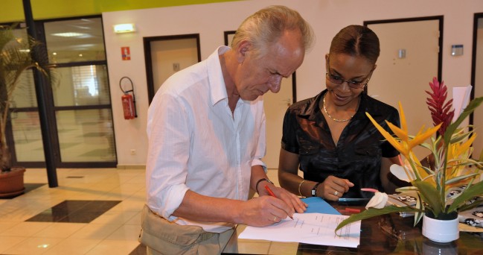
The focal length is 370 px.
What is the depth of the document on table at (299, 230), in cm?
119.9
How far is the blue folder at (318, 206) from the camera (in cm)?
144.4
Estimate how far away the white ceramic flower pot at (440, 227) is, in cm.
110.7
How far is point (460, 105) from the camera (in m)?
1.079
